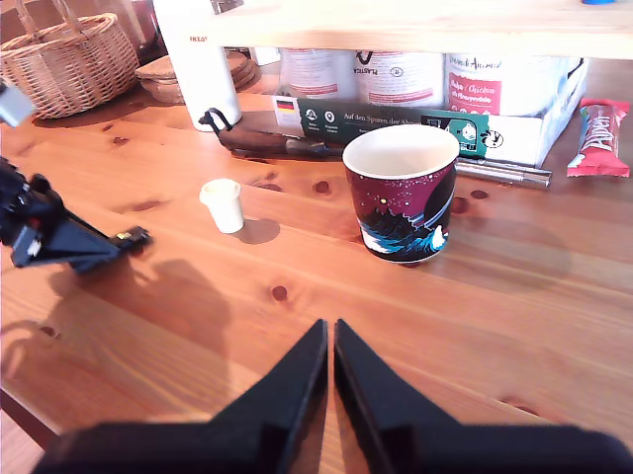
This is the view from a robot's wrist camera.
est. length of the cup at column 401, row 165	10.9 centimetres
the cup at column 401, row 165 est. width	7.3 centimetres
